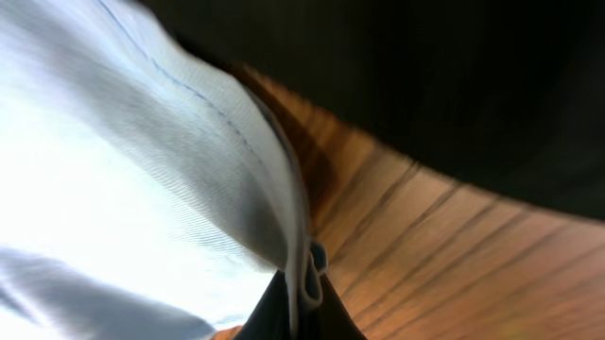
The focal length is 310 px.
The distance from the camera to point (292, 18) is 6.0 centimetres.
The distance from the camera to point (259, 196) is 9.1 centimetres.
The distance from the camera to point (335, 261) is 10.4 centimetres.
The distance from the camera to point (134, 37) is 7.0 centimetres.
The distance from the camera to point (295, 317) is 6.5 centimetres.
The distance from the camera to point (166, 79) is 7.5 centimetres.
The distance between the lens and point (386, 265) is 10.0 centimetres.
